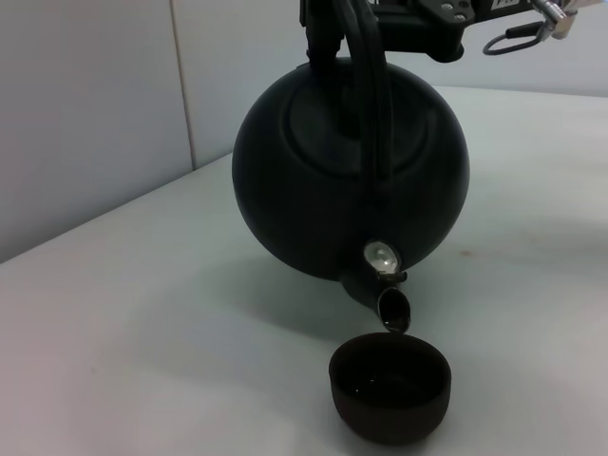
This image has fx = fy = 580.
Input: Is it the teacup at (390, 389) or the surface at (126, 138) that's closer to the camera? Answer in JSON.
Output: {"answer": "teacup at (390, 389)"}
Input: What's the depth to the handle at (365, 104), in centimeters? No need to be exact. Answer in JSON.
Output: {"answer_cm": 24}
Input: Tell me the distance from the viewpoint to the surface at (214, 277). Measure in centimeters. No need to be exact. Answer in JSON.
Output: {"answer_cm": 38}
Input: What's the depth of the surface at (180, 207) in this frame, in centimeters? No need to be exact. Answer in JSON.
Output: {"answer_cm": 49}
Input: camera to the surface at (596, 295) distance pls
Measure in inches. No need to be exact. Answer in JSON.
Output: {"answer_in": 13}
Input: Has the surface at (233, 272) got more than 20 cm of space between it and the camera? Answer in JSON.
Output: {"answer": true}
